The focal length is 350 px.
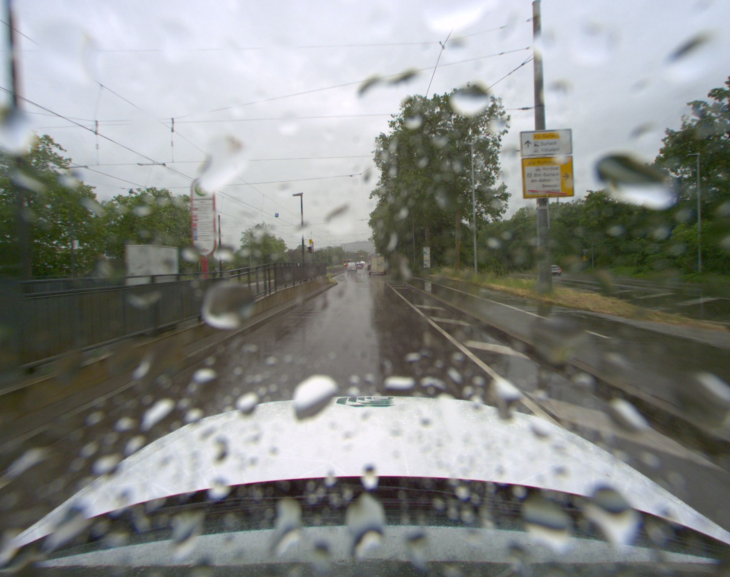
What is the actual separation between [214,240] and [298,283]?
8.09 meters

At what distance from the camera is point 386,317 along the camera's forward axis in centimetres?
995

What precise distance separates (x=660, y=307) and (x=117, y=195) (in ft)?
175

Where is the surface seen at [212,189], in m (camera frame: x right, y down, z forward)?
(-3.47, -2.23, 7.76)

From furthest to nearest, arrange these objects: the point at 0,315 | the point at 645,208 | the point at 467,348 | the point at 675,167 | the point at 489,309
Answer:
1. the point at 645,208
2. the point at 675,167
3. the point at 0,315
4. the point at 489,309
5. the point at 467,348

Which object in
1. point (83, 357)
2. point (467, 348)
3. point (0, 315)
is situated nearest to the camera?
point (83, 357)

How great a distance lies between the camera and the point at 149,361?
5.11 metres

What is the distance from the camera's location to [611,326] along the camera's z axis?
12.9 m

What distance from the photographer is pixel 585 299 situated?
42.2ft

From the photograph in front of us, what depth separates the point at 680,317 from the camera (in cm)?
915

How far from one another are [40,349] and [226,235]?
4.85 meters

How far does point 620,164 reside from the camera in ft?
40.8

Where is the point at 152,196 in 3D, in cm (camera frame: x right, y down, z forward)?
(-3222, -1389, 5166)

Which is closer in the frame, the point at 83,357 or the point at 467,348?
the point at 83,357

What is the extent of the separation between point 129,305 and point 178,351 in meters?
1.12

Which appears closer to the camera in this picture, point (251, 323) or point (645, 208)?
point (251, 323)

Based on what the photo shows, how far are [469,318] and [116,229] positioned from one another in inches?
1753

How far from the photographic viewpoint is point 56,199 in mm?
29147

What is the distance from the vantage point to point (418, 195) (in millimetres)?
23749

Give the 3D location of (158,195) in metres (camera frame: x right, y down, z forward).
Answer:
(-31.73, -14.17, 52.28)

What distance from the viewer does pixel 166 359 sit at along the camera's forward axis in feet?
17.0

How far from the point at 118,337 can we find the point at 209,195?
413 centimetres

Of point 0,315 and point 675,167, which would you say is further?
point 675,167
